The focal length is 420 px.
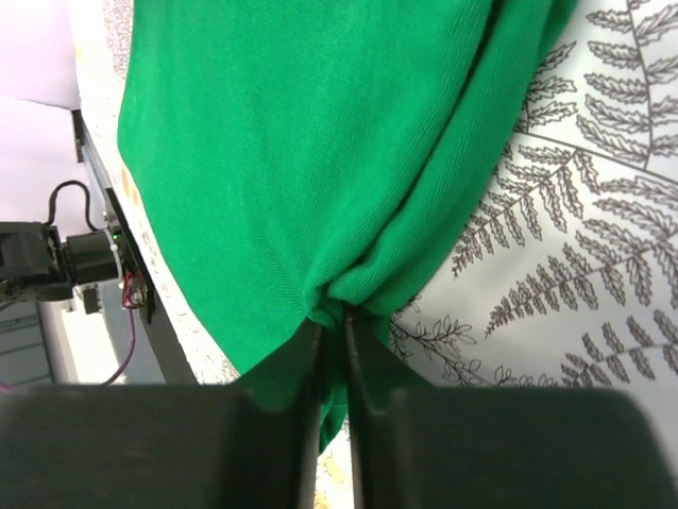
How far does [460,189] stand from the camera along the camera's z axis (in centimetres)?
10.1

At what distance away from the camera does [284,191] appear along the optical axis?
0.486ft

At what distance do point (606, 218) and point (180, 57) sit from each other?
19.1cm

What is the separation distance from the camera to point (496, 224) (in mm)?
104

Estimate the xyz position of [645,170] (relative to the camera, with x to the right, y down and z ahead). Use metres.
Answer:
(0.057, -0.016, 0.077)

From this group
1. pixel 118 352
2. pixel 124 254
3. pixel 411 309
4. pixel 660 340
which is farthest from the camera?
pixel 118 352

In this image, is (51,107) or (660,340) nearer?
(660,340)

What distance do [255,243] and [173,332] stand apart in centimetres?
28.7

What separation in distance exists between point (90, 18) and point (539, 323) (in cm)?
53.6

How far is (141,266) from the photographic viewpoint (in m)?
0.475

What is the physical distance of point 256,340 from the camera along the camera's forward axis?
0.185 meters

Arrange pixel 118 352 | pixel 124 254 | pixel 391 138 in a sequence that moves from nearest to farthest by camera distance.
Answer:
pixel 391 138
pixel 124 254
pixel 118 352

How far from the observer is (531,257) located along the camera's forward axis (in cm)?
9.8

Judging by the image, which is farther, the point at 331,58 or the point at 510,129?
the point at 331,58

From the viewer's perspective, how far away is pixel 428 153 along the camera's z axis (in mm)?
100

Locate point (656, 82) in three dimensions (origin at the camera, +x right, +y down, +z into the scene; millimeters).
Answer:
(56, -31, 73)

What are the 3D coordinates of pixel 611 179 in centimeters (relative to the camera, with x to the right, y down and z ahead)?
(5.4, -1.5, 8.2)

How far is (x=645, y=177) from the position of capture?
0.077 metres

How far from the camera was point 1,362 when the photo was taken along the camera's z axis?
228.6cm

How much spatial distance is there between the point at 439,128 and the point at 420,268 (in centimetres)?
4.1

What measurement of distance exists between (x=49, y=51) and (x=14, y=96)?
0.083 metres

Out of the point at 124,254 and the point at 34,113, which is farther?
the point at 34,113

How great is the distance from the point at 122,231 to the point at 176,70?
14.34 inches
